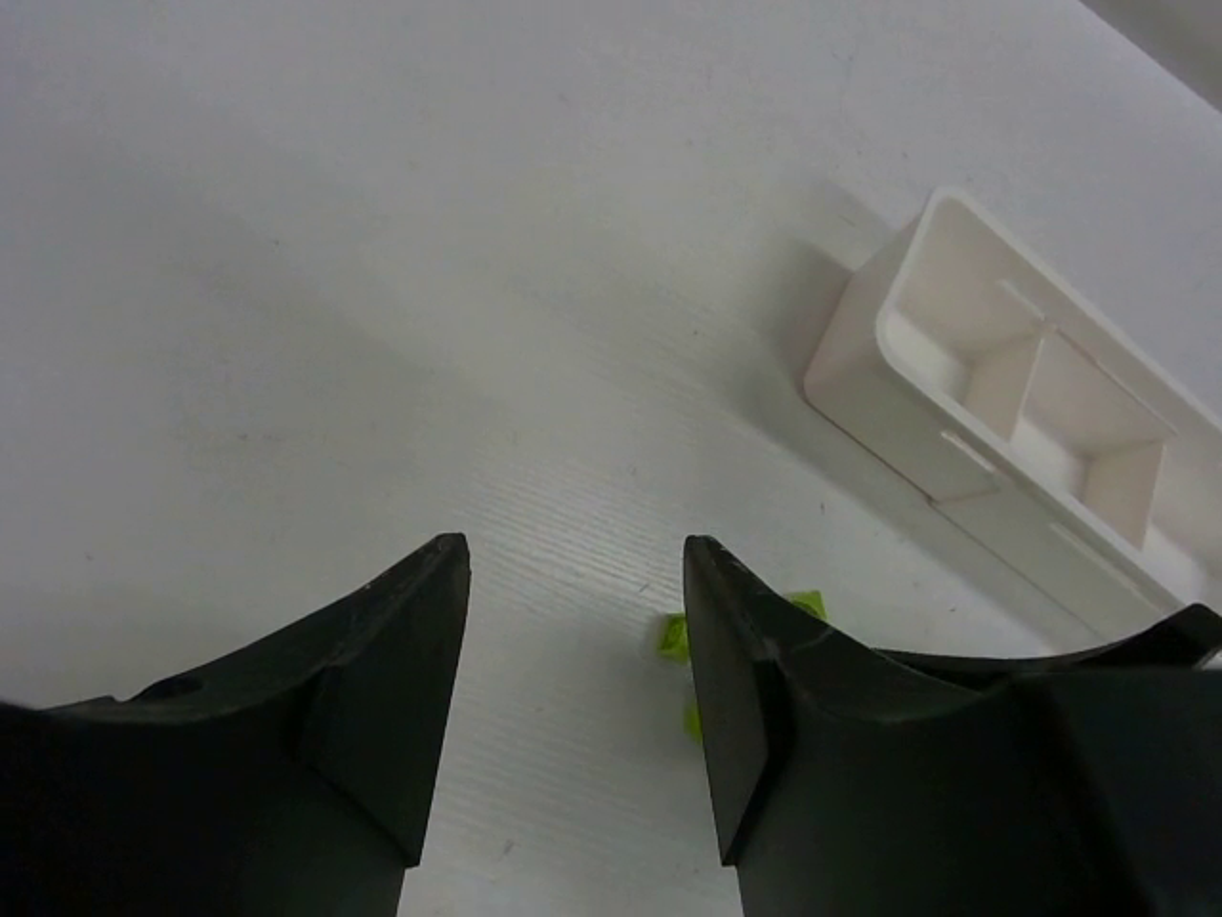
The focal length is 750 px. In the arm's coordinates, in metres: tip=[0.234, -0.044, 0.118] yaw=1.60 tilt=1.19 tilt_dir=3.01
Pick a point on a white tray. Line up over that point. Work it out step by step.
White tray: at (965, 363)
Spot straight below the gripper: (474, 604)
Gap right in the image ≈ 0.236 m
Gap up in the image ≈ 0.121 m
Image right, in the arm's axes = (cos(yaw), sin(yaw)) = (cos(1.60), sin(1.60)) = (-0.029, 1.000)
Image up, in the arm's axes = (-sin(yaw), cos(yaw)) = (-1.000, -0.029)
Move = gap right · image right + gap up · image up = 0.236 · (-0.029, 1.000) + 0.121 · (-1.000, -0.029) = (-0.128, 0.232) m
Target = tip + move = (0.234, -0.044) + (-0.128, 0.232) = (0.106, 0.188) m
Distance to move = √((-0.128)² + 0.232²) = 0.265 m
Lined up before the move (within 0.02 m)? 0.265 ≥ 0.02, so no
